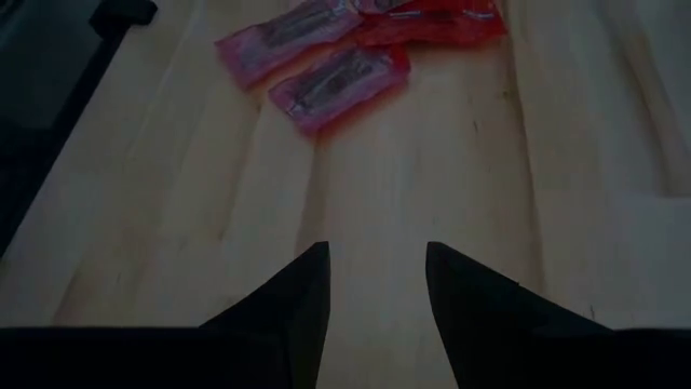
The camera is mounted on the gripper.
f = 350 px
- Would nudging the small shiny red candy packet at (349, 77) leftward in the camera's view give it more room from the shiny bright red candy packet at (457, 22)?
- yes
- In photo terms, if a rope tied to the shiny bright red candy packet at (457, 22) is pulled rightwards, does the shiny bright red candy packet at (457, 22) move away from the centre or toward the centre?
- away from the centre
